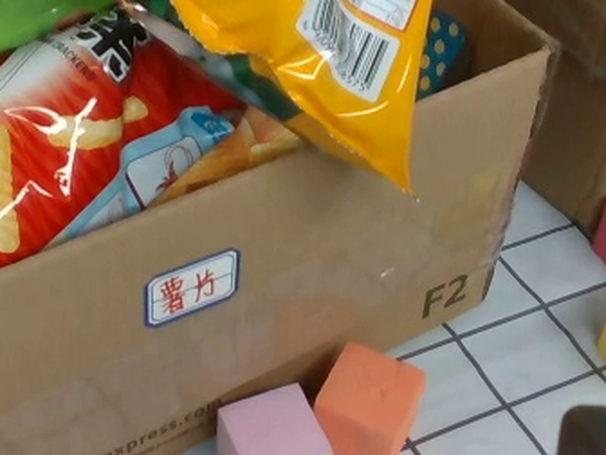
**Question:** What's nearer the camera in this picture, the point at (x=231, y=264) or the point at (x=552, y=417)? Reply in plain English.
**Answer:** Of the two, the point at (x=231, y=264) and the point at (x=552, y=417), the one nearest the camera is the point at (x=231, y=264).

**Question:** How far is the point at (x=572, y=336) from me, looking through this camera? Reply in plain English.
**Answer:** From the lens, the point at (x=572, y=336) is about 53.1 cm away.

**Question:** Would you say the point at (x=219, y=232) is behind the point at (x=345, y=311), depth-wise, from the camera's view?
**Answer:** no

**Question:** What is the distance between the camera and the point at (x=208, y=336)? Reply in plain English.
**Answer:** The depth of the point at (x=208, y=336) is 41.1 cm.

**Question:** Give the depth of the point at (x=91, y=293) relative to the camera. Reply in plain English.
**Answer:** The scene depth at the point at (x=91, y=293) is 35.7 cm.

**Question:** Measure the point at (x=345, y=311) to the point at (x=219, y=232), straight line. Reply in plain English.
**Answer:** The point at (x=219, y=232) lies at a distance from the point at (x=345, y=311) of about 10.3 cm.

